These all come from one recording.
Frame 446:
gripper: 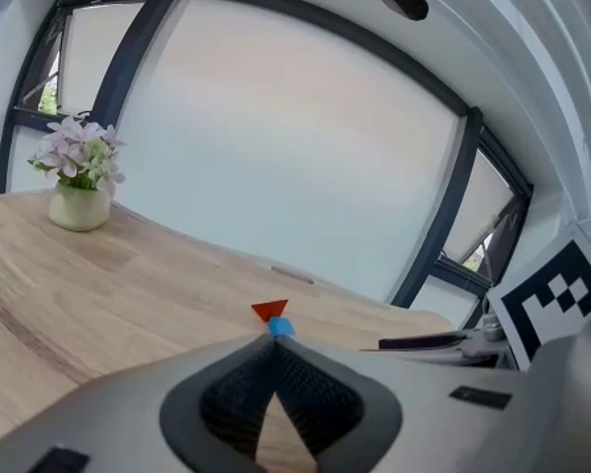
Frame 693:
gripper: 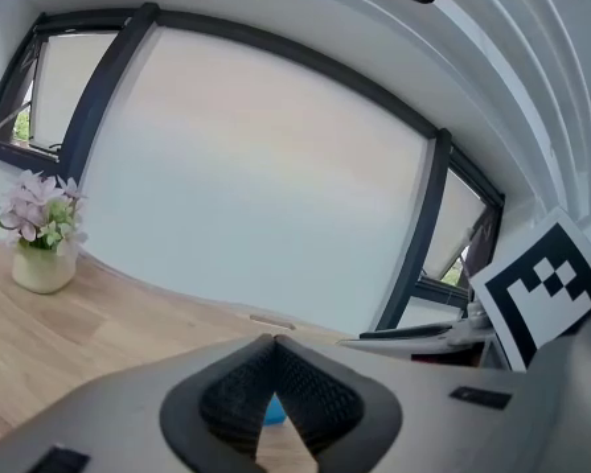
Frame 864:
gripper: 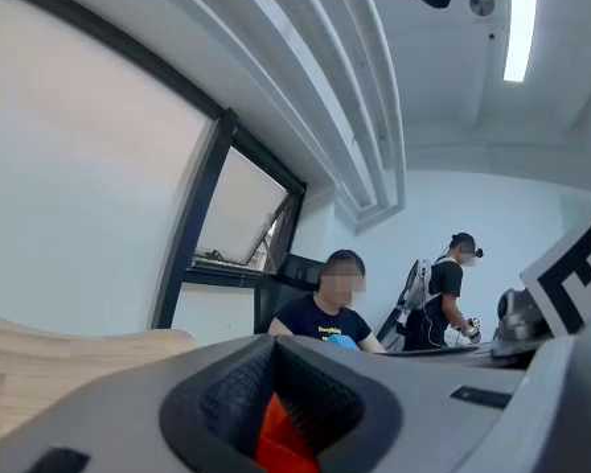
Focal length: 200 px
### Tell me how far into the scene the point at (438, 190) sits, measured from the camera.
Somewhere near 2172 mm.

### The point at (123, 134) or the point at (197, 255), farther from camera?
The point at (197, 255) lies farther out.

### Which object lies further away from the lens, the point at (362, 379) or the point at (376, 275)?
That's the point at (376, 275).

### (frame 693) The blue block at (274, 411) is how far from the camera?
About 198 mm.

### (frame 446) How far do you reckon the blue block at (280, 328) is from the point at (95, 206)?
378 mm

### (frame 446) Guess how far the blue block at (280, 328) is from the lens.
Its depth is about 262 mm.

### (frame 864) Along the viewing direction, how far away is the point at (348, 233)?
2189 mm or so.

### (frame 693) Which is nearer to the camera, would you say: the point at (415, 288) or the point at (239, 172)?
The closer one is the point at (239, 172).

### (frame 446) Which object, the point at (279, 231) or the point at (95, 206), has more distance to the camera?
The point at (279, 231) is more distant.

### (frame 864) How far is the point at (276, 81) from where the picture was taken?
Roughly 892 mm from the viewpoint.

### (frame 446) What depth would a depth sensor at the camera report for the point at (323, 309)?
Its depth is about 397 mm.

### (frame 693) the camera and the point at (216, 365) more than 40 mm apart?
Yes.

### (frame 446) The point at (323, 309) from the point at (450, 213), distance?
About 922 mm.

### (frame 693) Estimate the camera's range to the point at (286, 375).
Roughly 93 mm.

